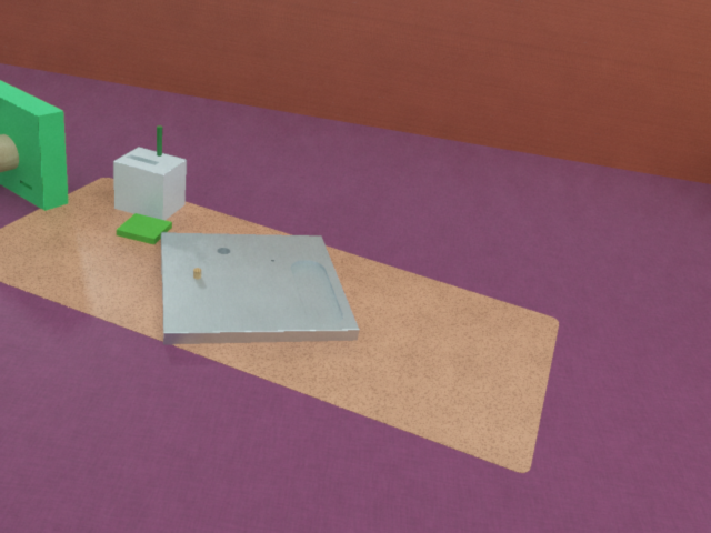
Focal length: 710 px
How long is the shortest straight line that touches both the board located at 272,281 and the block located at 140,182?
approximately 56 millimetres

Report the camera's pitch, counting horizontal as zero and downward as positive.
approximately 30 deg

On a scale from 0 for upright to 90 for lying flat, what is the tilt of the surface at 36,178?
approximately 0 deg

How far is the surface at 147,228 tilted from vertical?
approximately 90 deg

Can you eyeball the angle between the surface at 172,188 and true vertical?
approximately 0 deg

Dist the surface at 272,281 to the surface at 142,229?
approximately 199 millimetres

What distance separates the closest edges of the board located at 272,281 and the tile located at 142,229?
approximately 5 millimetres

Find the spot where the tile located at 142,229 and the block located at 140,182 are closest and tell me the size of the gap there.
approximately 9 millimetres

